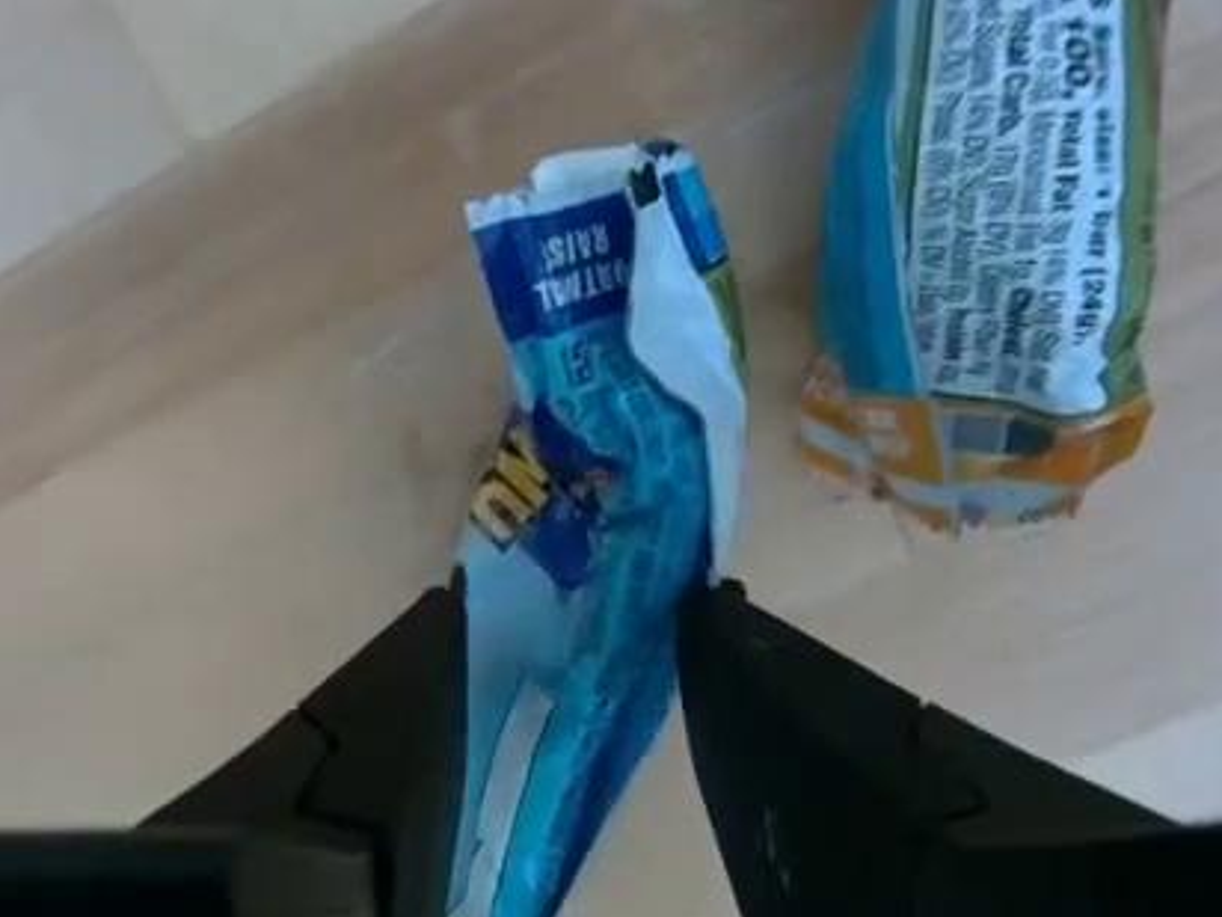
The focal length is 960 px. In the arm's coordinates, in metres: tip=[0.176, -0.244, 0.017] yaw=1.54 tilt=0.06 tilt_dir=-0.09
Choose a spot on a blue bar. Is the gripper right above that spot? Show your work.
Blue bar: at (594, 508)
Spot straight below the gripper: (565, 614)
Offset right in the image ≈ 0.003 m
Offset up in the image ≈ 0.014 m
Image right, in the arm's axes = (cos(yaw), sin(yaw)) = (cos(1.54), sin(1.54)) = (0.031, 1.000)
Image up, in the arm's axes = (-sin(yaw), cos(yaw)) = (-1.000, 0.031)
Move = offset right × image right + offset up × image up = 0.003 × (0.031, 1.000) + 0.014 × (-1.000, 0.031) = (-0.014, 0.003) m
Goal = tip + move = (0.176, -0.244) + (-0.014, 0.003) = (0.162, -0.241) m
Length of the move = √((-0.014)² + 0.003²) = 0.014 m
Lined up (within 0.02 m)? 0.014 < 0.02, so yes
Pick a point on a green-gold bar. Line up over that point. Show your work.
Green-gold bar: at (995, 200)
Spot straight below the gripper: (565, 614)
Offset right in the image ≈ 0.043 m
Offset up in the image ≈ 0.045 m
Image right, in the arm's axes = (cos(yaw), sin(yaw)) = (cos(1.54), sin(1.54)) = (0.031, 1.000)
Image up, in the arm's axes = (-sin(yaw), cos(yaw)) = (-1.000, 0.031)
Move = offset right × image right + offset up × image up = 0.043 × (0.031, 1.000) + 0.045 × (-1.000, 0.031) = (-0.044, 0.044) m
Goal = tip + move = (0.176, -0.244) + (-0.044, 0.044) = (0.132, -0.200) m
Length of the move = √((-0.044)² + 0.044²) = 0.062 m
Lined up before the move (within 0.02 m)? 0.062 ≥ 0.02, so no
